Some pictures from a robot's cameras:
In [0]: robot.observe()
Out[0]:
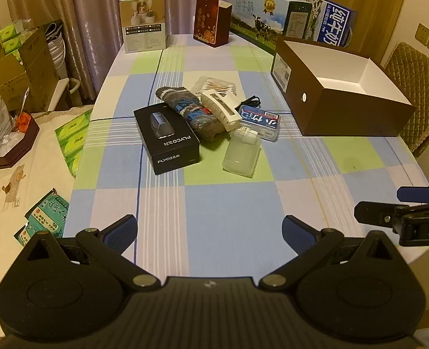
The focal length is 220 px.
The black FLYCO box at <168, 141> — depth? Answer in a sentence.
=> The black FLYCO box at <168, 141> has a depth from the camera of 339 mm.
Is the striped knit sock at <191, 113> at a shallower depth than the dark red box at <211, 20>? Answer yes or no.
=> Yes.
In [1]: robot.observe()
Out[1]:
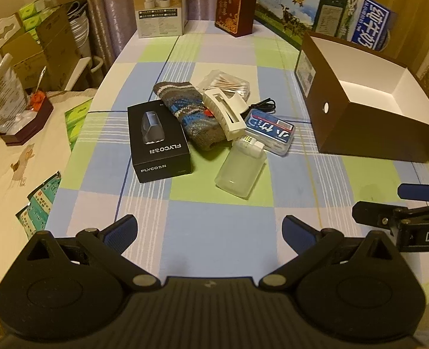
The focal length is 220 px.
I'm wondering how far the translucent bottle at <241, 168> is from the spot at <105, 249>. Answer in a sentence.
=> From the spot at <105, 249> to the translucent bottle at <241, 168> it is 265 mm.
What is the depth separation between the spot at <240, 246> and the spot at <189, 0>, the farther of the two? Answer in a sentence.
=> The extra depth of the spot at <189, 0> over the spot at <240, 246> is 870 mm.
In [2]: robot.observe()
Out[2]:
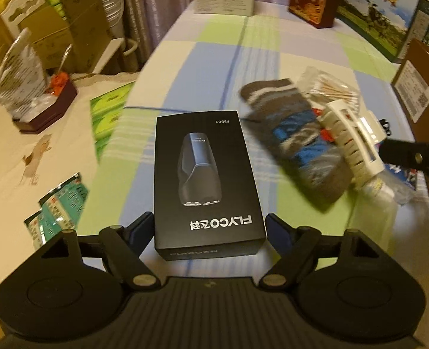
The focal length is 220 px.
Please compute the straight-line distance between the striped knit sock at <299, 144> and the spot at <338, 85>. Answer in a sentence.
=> The segment joining the striped knit sock at <299, 144> and the spot at <338, 85> has a length of 163 mm.
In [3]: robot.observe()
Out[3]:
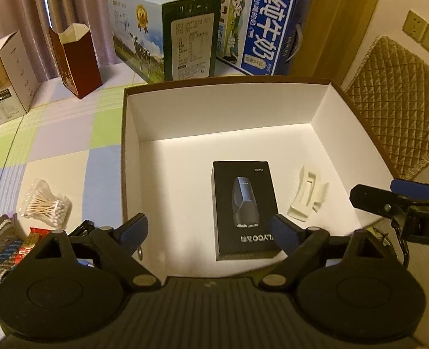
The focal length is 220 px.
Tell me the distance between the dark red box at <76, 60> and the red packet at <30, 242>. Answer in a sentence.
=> Measured in 3D, the distance from the dark red box at <76, 60> to the red packet at <30, 242> is 347 mm.
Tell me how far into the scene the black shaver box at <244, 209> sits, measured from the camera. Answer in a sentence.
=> In this image, the depth of the black shaver box at <244, 209> is roughly 269 mm.
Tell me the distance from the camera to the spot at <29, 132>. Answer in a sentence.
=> From where the picture was taken, the spot at <29, 132> is about 353 mm away.
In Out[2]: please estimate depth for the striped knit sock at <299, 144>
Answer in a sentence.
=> The striped knit sock at <299, 144> sits 189 mm from the camera.
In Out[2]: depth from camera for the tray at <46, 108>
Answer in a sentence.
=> The picture puts the tray at <46, 108> at a depth of 589 mm.
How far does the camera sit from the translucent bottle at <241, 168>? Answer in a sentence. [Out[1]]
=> The estimated depth of the translucent bottle at <241, 168> from the camera is 325 mm.
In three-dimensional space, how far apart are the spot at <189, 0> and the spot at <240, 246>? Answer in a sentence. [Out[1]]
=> The segment joining the spot at <189, 0> and the spot at <240, 246> has a length of 1534 mm.
